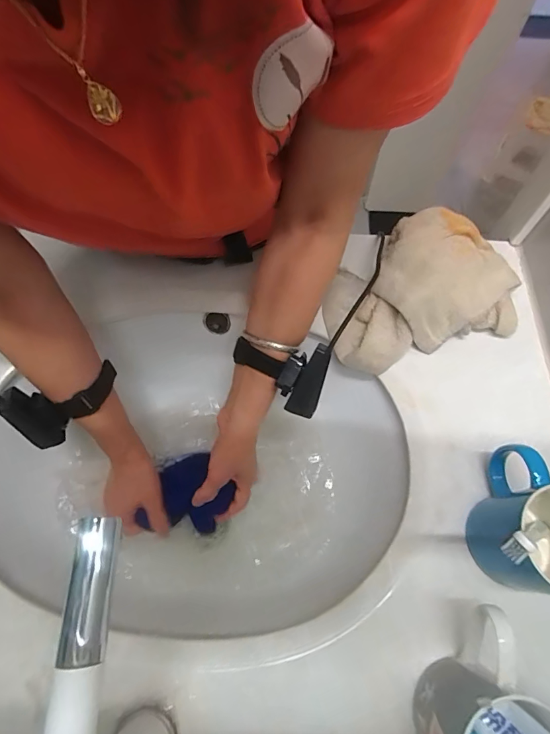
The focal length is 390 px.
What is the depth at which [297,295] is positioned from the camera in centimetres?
33.7

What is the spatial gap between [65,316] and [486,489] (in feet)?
1.473

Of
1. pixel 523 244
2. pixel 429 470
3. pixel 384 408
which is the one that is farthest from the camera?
pixel 523 244

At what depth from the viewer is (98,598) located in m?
0.229

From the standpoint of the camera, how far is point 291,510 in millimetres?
513

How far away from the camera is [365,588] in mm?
357

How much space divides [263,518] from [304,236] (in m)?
0.369

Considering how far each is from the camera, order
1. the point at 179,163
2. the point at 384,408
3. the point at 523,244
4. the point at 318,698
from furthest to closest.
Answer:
the point at 523,244 > the point at 384,408 > the point at 318,698 > the point at 179,163

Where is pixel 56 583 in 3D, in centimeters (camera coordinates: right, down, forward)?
(-25.2, 25.0, 45.0)

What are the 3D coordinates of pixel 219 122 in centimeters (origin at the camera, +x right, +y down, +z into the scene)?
(-2.7, -11.9, 19.0)

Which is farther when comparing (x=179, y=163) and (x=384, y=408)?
(x=384, y=408)

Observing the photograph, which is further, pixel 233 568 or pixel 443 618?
pixel 233 568

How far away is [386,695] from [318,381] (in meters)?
0.267

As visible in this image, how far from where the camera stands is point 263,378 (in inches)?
15.01

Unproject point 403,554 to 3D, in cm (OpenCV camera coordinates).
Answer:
(12.4, 18.1, 36.8)

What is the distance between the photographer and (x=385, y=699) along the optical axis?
0.315m

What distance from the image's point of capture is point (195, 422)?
56.5cm

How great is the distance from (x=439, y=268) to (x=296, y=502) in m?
0.338

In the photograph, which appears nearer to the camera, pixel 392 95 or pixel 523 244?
pixel 392 95

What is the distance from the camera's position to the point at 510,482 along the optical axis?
1.222 feet

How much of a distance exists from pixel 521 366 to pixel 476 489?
16.5 cm

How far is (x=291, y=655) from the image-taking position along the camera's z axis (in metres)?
0.339

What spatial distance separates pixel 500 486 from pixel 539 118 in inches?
75.75
